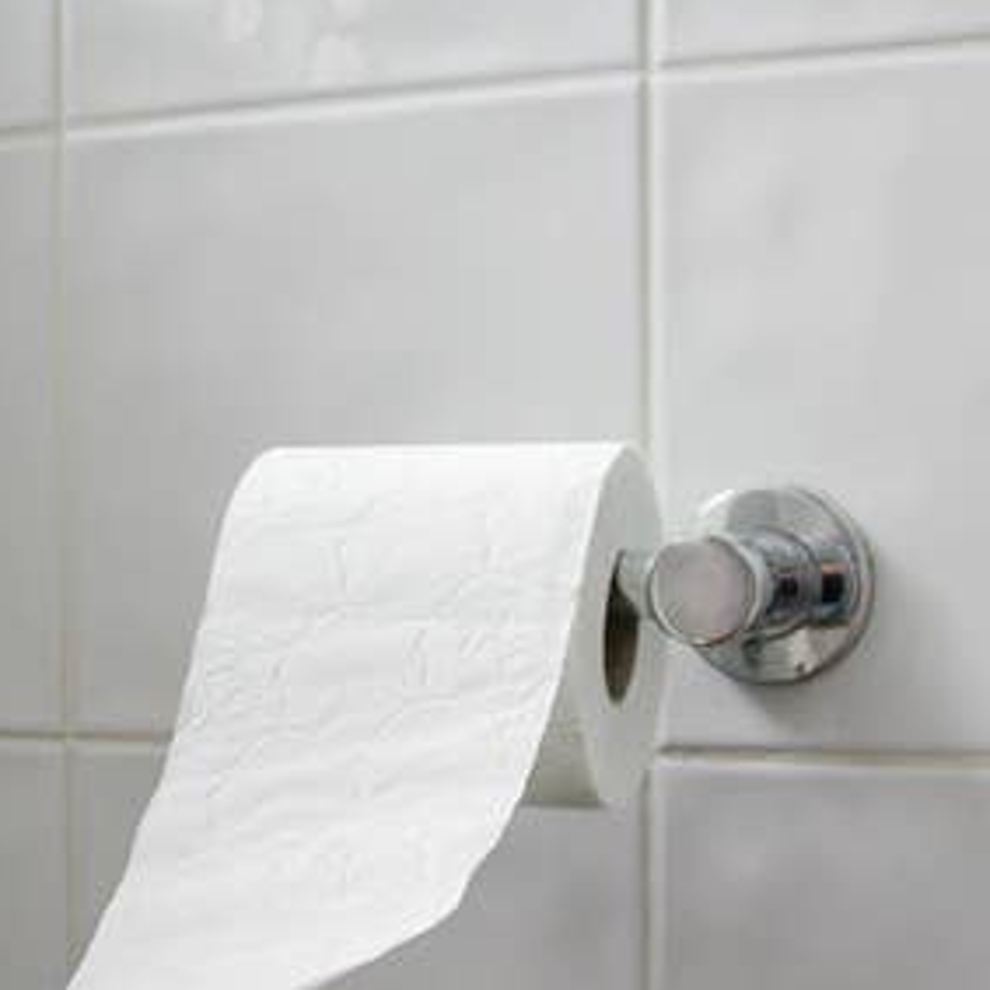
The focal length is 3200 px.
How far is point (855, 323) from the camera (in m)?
0.91
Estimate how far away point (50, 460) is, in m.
1.01
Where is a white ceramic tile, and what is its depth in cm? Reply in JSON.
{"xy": [942, 379], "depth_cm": 90.0}
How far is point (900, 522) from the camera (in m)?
0.91
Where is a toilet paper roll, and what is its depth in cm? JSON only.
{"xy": [330, 760], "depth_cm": 83.3}
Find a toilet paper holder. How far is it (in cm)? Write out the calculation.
Pixel: (757, 585)
Edge pixels: (617, 589), (876, 578)
Span in pixels = √((876 − 617)² + (589 − 578)²) = 259 px
Real span ≈ 7.2 cm
Depth = focal length × real span / span in pixels = 3200 × 7.2 / 259 = 89.0 cm
